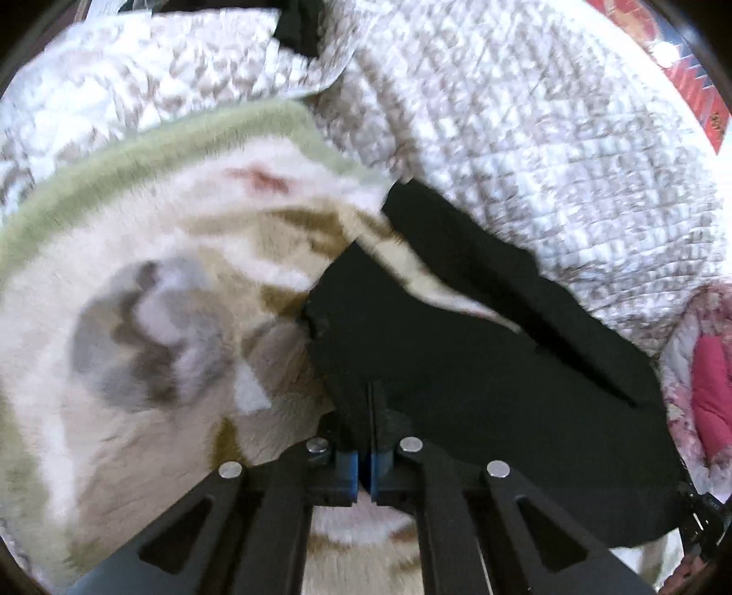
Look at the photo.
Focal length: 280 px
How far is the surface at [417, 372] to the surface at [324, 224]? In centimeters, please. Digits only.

11.4

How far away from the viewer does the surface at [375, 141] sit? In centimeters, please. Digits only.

33.9

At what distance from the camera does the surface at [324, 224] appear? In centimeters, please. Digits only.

18.3

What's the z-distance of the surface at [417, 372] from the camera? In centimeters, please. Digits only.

16.3

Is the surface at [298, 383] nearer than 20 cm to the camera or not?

Yes

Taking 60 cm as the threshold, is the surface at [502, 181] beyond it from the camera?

No

